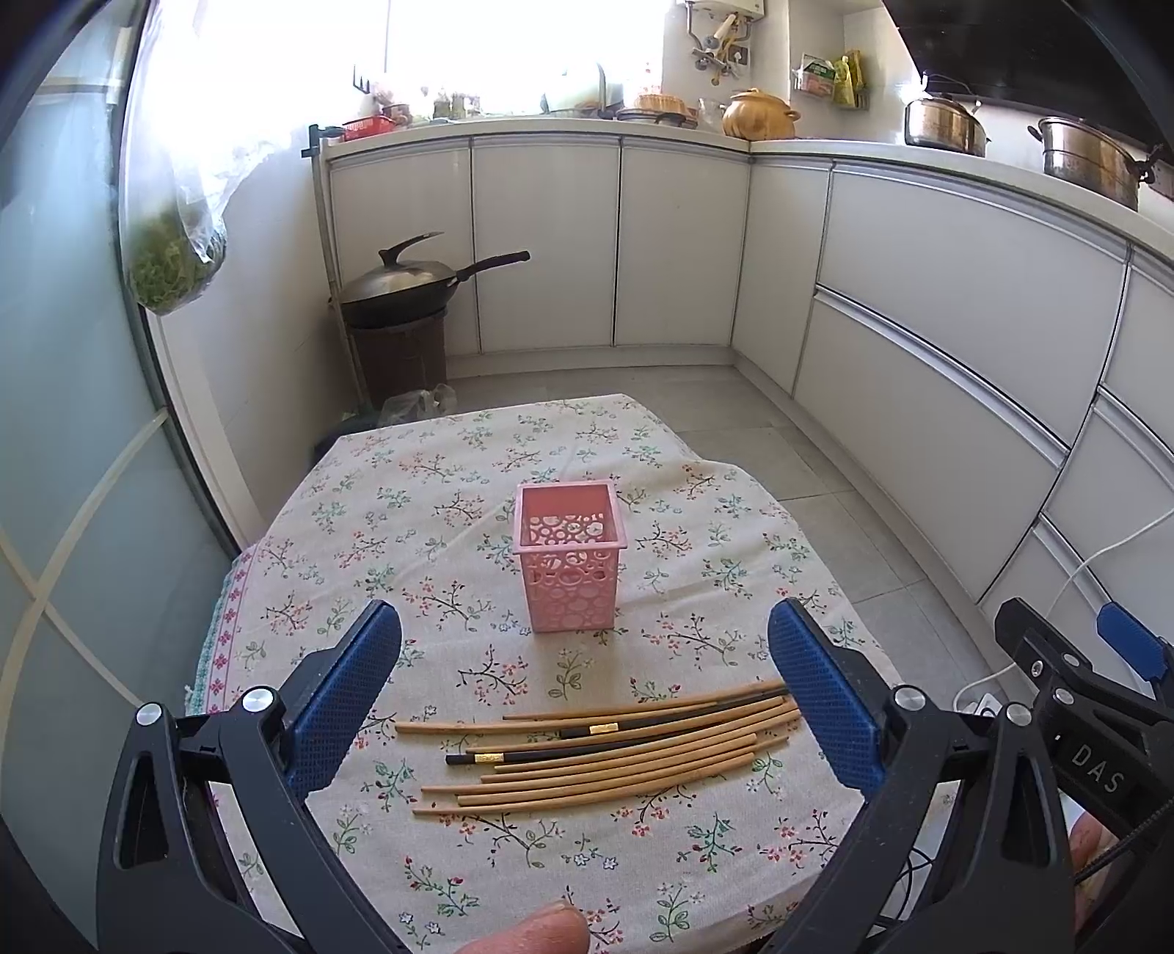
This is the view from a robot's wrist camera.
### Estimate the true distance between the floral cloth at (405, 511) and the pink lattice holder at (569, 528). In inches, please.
approximately 8.2in

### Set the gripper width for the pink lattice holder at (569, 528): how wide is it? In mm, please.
approximately 67mm

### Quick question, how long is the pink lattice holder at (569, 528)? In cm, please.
approximately 11.7cm

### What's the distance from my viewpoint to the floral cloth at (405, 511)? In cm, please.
approximately 46.4cm

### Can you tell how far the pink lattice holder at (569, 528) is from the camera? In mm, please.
approximately 364mm

